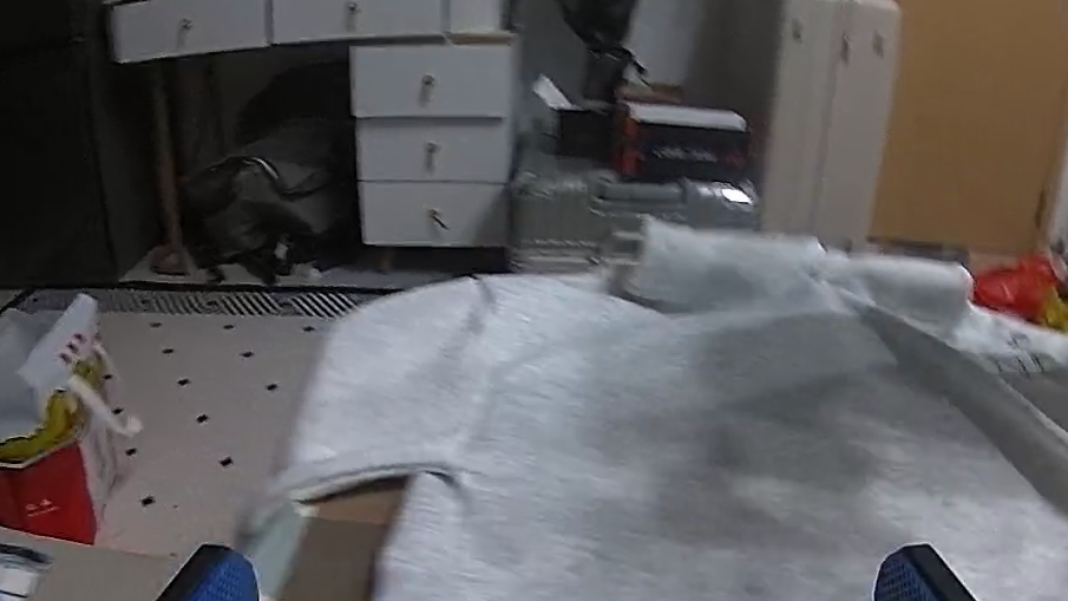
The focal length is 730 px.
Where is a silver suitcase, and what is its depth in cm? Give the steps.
Position in the image: (580, 215)
Endpoints: (510, 210), (758, 210)
Size in pixels = 758 - 510 = 248 px
Real size ≈ 45.5 cm
Distance = focal length · real size / size in pixels = 730 · 45.5 / 248 = 133.9 cm
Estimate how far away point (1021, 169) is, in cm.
192.6
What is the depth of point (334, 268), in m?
1.645
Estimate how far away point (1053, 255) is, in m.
1.774
